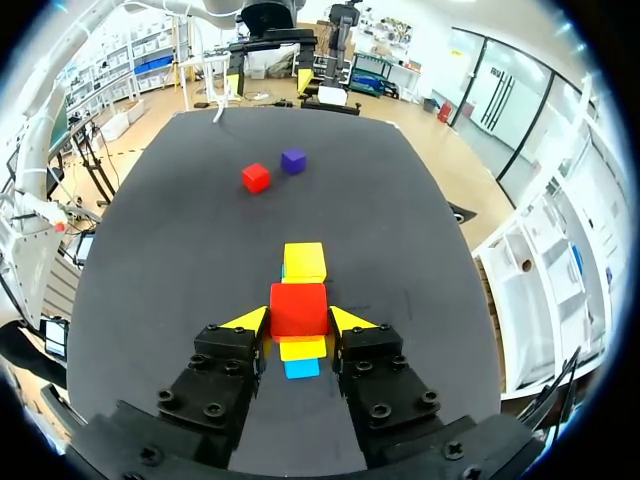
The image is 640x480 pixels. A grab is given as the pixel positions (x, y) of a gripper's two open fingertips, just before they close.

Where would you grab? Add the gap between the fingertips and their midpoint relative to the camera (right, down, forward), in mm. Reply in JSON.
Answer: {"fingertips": [[239, 177], [274, 184]], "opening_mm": 59, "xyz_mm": [-79, -83, 320]}

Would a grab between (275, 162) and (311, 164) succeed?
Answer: Yes

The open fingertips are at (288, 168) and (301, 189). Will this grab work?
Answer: No

